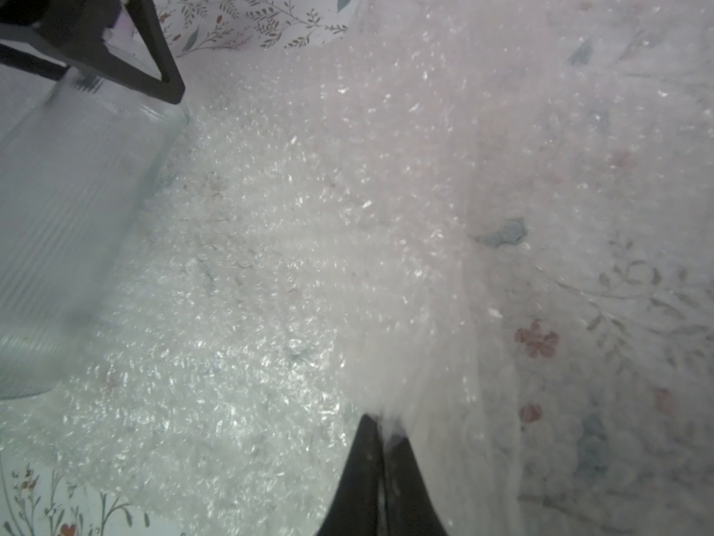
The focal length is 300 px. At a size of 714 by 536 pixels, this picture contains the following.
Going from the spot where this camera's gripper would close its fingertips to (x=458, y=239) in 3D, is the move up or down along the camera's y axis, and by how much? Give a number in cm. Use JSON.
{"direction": "up", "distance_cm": 6.4}

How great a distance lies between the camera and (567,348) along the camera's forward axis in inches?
4.95

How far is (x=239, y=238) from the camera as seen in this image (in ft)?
0.68

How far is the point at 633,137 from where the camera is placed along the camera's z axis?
14.0 centimetres

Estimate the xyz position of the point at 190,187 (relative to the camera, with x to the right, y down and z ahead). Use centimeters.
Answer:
(-12.6, -5.7, 23.9)

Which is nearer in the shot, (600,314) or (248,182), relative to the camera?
(600,314)

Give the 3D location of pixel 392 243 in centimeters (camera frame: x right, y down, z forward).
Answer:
(2.1, -1.3, 16.8)

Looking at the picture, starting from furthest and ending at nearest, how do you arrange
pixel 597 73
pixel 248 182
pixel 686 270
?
1. pixel 248 182
2. pixel 597 73
3. pixel 686 270

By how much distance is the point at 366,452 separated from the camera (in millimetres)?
80

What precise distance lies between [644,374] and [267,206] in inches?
8.51

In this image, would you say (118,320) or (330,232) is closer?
(330,232)

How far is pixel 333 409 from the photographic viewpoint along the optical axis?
15.3 centimetres

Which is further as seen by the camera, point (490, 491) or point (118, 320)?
point (118, 320)

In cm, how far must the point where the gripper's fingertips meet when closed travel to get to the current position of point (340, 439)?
6.1

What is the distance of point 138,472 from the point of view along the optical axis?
181 mm

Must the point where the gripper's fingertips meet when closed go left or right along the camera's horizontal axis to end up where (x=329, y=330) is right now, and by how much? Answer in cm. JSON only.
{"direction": "left", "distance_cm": 2.3}

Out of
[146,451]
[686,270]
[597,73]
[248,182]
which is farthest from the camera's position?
[248,182]

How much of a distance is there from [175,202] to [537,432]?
0.27 m

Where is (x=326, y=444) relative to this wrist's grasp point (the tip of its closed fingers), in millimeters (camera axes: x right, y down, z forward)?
(-23, 31, 54)

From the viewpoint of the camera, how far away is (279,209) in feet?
0.67

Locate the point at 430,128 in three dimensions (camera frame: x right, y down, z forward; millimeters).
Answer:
(47, -81, 182)

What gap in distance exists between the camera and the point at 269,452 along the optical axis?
158 mm

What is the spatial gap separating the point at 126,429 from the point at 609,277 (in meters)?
0.27

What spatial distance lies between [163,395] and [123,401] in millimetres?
31

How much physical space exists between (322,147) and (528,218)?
0.14 metres

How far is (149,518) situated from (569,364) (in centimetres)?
22.4

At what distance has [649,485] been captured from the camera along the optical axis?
0.10 metres
